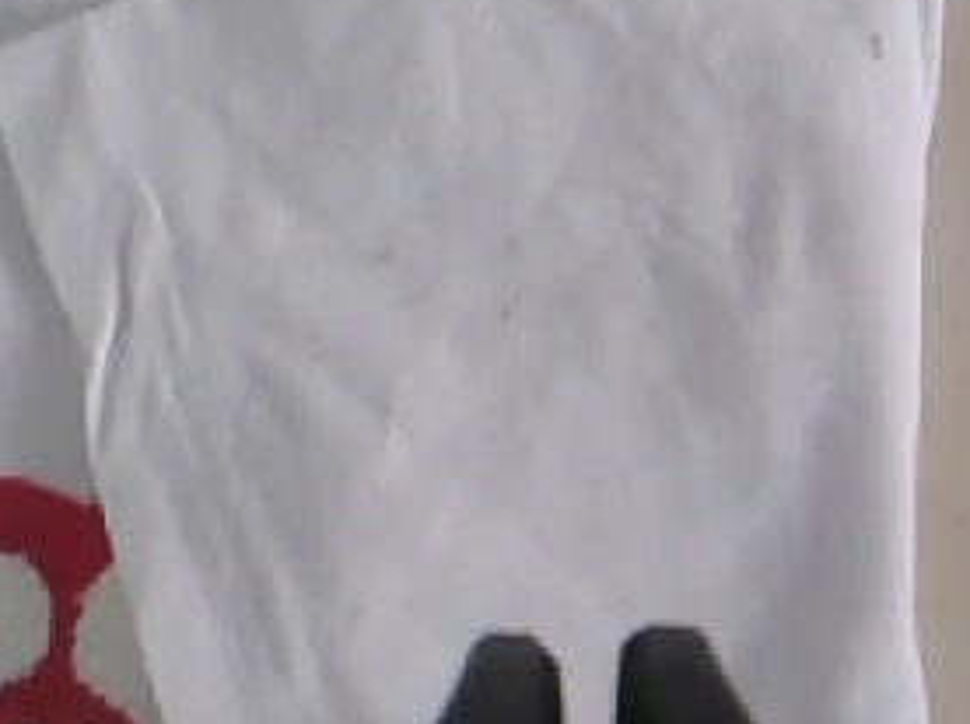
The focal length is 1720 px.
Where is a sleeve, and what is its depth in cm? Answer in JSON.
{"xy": [481, 211], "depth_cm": 28.9}
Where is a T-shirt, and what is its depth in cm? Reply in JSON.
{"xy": [215, 68], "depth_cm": 29.9}
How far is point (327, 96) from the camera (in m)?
0.296
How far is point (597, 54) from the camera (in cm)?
29.2
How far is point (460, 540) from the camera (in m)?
0.278
